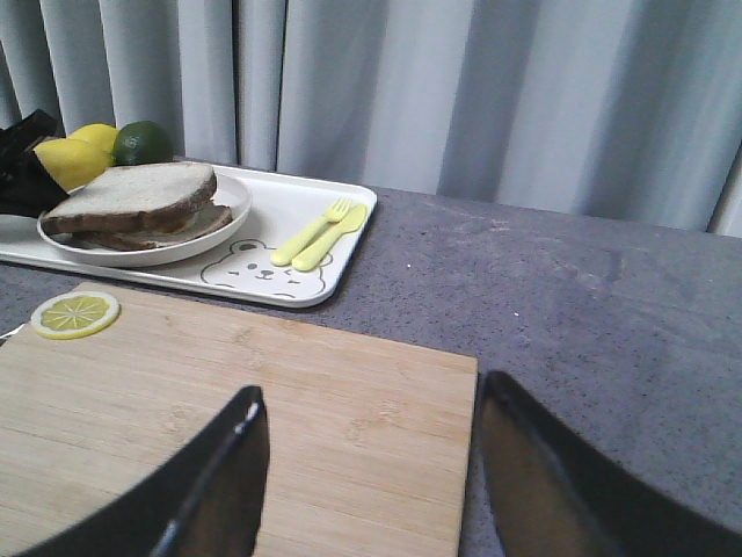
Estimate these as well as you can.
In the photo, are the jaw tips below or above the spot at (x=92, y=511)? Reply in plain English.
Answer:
In the photo, the jaw tips are above the spot at (x=92, y=511).
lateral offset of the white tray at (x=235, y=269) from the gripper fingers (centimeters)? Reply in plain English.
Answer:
Lining my fingers up with the white tray at (x=235, y=269) takes a sideways move of 12.9 cm left.
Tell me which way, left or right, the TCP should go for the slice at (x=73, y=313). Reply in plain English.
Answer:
To reach the slice at (x=73, y=313), the hand has to go left.
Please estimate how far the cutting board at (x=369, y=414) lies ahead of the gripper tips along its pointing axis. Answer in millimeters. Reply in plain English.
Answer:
Looking down the gripper's axis, the fingertips are behind the cutting board at (x=369, y=414) by 209 mm.
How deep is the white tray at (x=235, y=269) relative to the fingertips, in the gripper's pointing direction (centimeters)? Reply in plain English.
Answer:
The approach depth from the fingertips to the white tray at (x=235, y=269) is about 40.1 cm.
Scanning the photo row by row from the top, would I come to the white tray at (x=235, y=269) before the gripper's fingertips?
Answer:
Yes.
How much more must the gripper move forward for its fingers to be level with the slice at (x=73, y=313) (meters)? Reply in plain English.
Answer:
Looking down the gripper's axis, the fingertips are behind the slice at (x=73, y=313) by 0.290 m.
